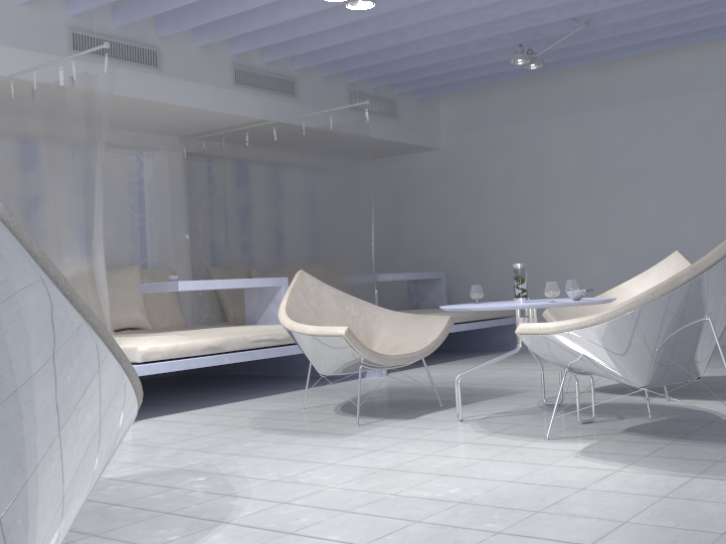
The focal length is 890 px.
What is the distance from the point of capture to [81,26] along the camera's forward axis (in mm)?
5732

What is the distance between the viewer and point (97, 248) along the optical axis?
468cm

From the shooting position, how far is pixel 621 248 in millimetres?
7885

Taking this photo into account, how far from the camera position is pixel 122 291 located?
6923 millimetres

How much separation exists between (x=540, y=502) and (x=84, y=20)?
4.54m

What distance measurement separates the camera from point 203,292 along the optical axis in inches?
294

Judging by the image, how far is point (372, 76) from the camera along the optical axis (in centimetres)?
768

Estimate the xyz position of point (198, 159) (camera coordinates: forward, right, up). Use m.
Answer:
(7.48, -1.37, 0.94)

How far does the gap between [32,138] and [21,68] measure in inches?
21.5

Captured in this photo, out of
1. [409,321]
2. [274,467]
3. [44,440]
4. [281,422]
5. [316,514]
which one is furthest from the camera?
[409,321]

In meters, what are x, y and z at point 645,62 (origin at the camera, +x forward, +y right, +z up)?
(7.71, 2.47, 1.84)

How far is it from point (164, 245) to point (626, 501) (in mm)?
5651

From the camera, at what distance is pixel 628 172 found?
7824mm

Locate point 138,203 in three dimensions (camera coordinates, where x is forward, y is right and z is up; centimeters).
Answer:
(750, -188, 57)

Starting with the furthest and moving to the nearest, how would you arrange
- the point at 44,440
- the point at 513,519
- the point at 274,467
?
1. the point at 274,467
2. the point at 513,519
3. the point at 44,440

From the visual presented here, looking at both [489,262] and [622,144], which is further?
[489,262]

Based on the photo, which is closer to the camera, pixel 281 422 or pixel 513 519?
pixel 513 519

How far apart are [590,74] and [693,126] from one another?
1077 millimetres

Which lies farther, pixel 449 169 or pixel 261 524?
pixel 449 169

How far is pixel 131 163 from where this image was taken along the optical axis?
746 centimetres

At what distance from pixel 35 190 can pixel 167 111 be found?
1.65 metres

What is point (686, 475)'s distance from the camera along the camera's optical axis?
281cm

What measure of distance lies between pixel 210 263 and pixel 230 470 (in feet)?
13.9
